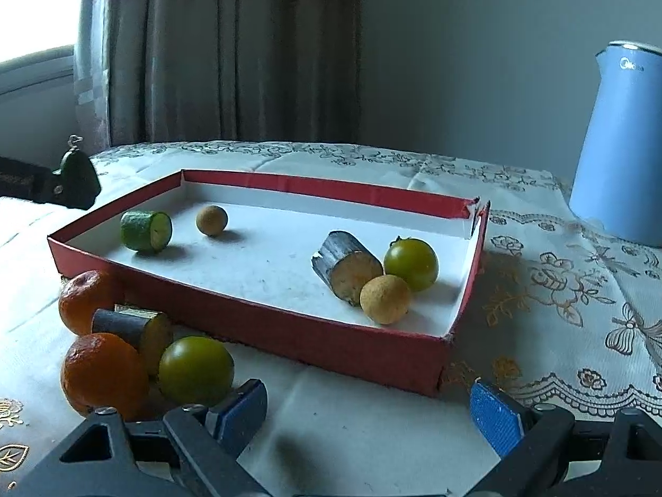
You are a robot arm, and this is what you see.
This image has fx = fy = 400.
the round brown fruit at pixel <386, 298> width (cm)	2.9
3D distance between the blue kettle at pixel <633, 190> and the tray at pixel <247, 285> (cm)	40.7
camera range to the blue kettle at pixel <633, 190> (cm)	36.4
